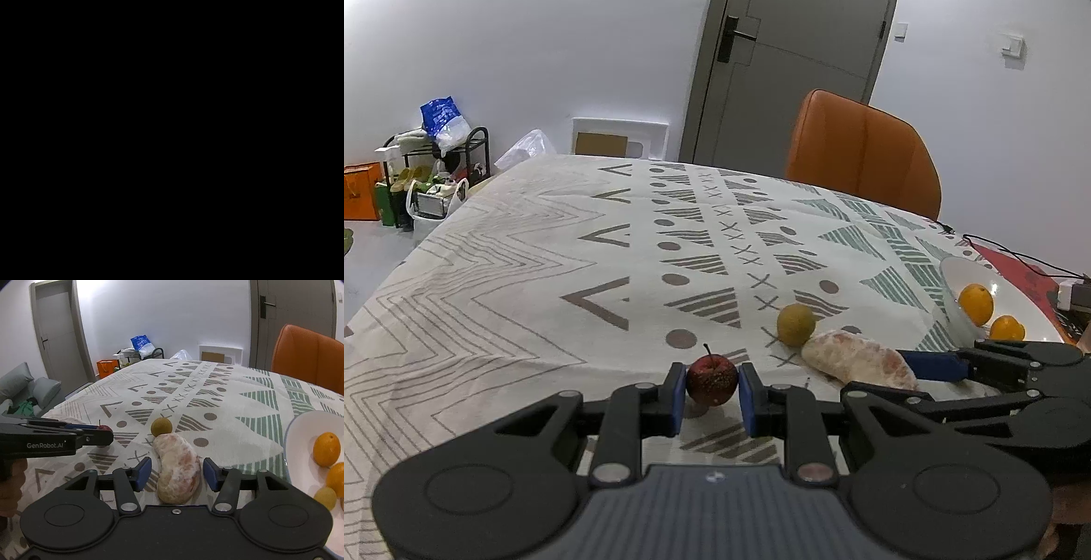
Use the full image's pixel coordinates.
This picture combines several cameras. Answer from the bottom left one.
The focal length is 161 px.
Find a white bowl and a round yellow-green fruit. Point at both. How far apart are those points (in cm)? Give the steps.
White bowl: at (288, 435), depth ≈ 13.8 cm
Round yellow-green fruit: at (162, 427), depth ≈ 19.9 cm
Difference in the image plane ≈ 13.5 cm
Depth difference = 19.9 - 13.8 = 6.1 cm
Total distance = √(difference in the image plane² + depth difference²) = √(13.5² + 6.1²) = 14.8 cm
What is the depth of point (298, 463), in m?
0.133
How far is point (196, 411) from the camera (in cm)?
23.9
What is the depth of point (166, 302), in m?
1.432
